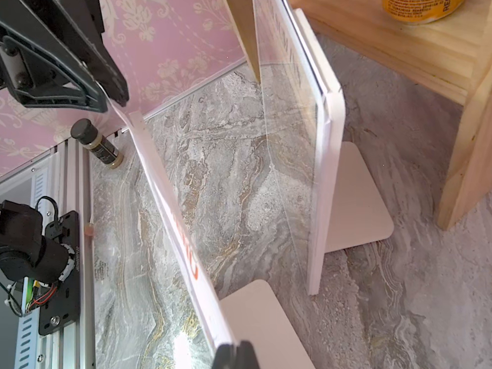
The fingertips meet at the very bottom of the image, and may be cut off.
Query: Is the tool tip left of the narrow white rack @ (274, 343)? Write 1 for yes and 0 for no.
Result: 1
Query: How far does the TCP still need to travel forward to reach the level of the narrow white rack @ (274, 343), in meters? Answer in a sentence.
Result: Along the tool axis, the narrow white rack @ (274, 343) sits beyond the tool tip by 0.211 meters.
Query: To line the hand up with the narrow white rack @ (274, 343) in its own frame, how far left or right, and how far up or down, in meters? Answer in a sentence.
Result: To center the narrow white rack @ (274, 343) on the tool axis, the gripper moves 0.051 meters right and 0.263 meters down.
